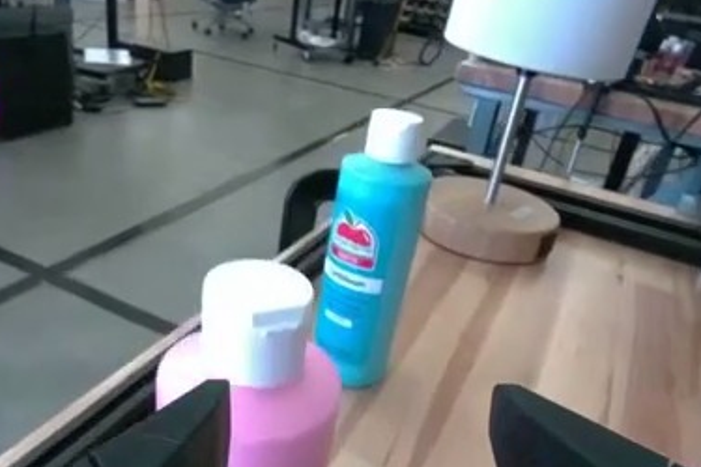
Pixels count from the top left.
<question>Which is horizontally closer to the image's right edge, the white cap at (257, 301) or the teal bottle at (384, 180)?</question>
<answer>The teal bottle</answer>
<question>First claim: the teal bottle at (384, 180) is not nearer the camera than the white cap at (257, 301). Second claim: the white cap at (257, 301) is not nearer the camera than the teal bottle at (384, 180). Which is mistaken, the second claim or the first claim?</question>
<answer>The second claim</answer>
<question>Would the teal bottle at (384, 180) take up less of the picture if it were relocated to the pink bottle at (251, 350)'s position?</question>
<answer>No</answer>
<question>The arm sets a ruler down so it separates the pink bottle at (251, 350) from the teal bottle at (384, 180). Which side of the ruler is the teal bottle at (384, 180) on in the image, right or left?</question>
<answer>Right</answer>
